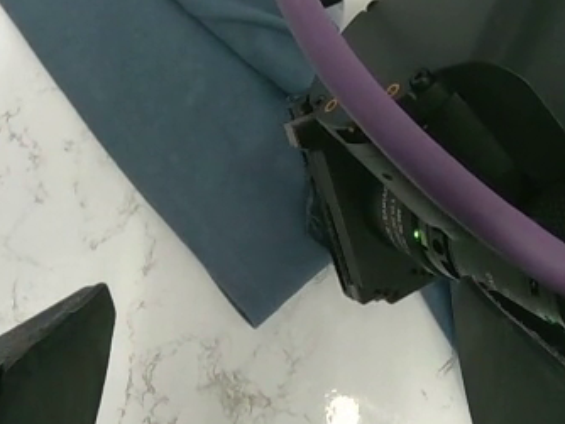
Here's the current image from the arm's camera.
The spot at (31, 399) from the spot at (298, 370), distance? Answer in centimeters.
28.2 centimeters
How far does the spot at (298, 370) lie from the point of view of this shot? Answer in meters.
0.372 meters
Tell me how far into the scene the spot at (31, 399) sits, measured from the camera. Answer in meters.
0.101 meters
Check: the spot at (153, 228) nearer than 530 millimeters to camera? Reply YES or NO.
YES
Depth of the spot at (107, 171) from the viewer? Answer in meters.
0.377 meters
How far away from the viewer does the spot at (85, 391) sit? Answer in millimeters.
129 millimeters
